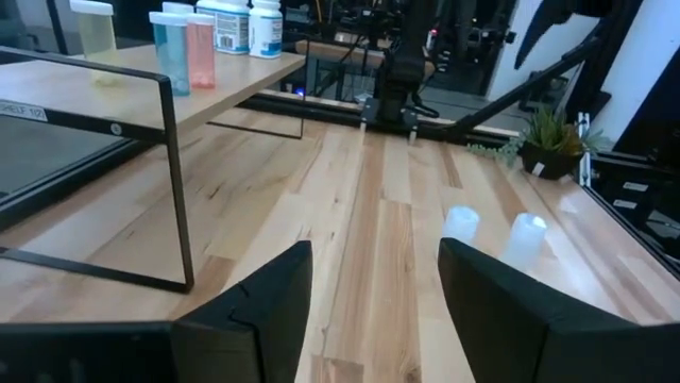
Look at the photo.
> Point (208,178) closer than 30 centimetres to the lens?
Nope.
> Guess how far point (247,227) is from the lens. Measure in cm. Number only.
39.0
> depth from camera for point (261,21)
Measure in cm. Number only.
49.1
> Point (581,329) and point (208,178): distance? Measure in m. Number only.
0.478
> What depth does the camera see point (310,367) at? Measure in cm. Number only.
25.3
